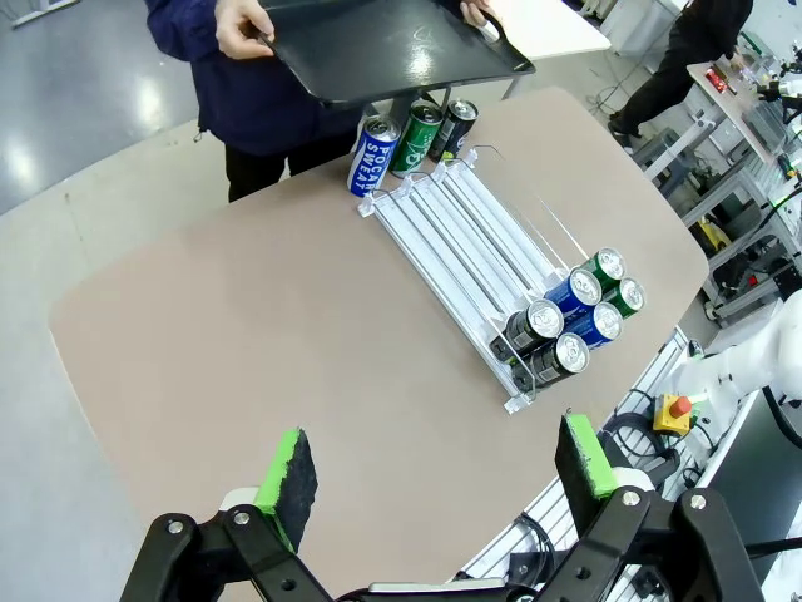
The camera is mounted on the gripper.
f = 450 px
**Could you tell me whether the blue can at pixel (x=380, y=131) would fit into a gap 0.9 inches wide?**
no

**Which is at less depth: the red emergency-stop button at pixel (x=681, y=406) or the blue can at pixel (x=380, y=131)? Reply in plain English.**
The blue can, by the look of it.

